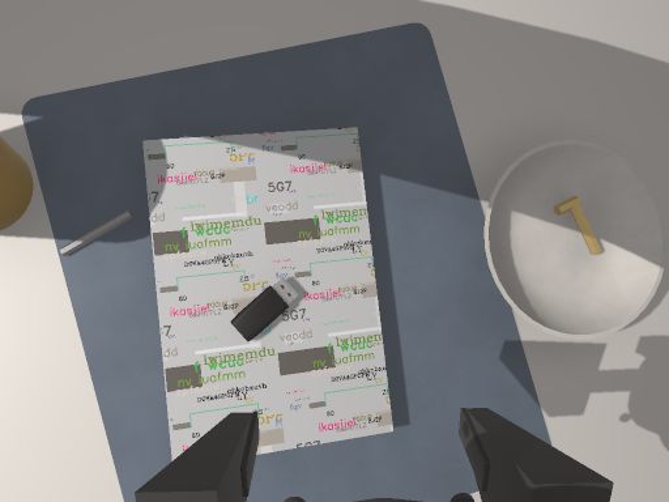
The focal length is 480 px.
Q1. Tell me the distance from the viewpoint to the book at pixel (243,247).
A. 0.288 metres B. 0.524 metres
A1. A. 0.288 metres

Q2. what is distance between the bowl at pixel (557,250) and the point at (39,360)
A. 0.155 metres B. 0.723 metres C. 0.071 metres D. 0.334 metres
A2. D. 0.334 metres

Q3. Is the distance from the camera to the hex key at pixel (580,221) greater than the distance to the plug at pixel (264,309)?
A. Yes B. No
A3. A. Yes

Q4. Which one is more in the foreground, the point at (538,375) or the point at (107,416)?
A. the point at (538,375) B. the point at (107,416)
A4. B. the point at (107,416)

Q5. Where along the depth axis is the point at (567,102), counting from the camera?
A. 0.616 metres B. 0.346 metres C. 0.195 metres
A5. B. 0.346 metres

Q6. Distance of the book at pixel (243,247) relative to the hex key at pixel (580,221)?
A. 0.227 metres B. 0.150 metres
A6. A. 0.227 metres

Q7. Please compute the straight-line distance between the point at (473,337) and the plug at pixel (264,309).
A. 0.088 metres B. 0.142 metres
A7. B. 0.142 metres

